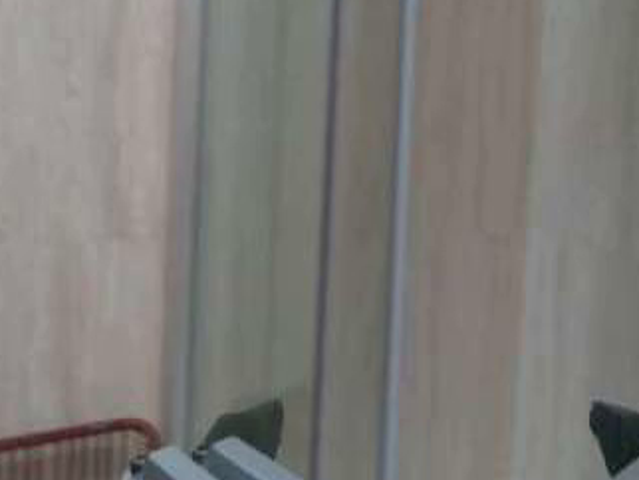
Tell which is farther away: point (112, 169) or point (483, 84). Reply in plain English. The farther one is point (483, 84).
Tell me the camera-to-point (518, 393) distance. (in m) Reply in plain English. Depth: 1.46 meters.
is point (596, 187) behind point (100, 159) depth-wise yes
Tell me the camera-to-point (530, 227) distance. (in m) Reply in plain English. Approximately 1.44 meters.
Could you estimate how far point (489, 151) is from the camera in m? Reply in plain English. Roughly 1.38 meters.
